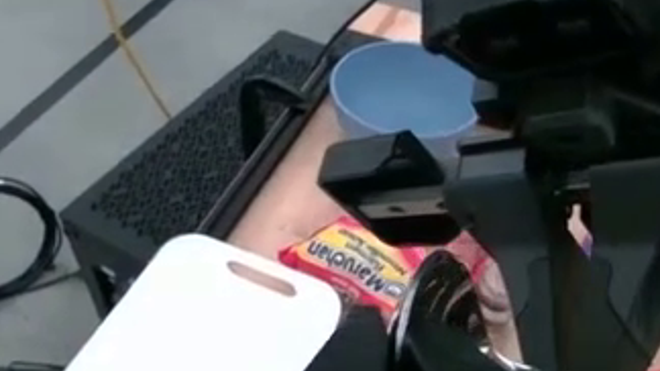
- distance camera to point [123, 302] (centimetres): 44.2
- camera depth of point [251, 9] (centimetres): 253.2
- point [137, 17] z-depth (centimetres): 246.5
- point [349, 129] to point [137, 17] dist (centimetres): 206.2
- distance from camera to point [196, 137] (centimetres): 109.2
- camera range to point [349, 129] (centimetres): 62.5
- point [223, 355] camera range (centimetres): 43.3
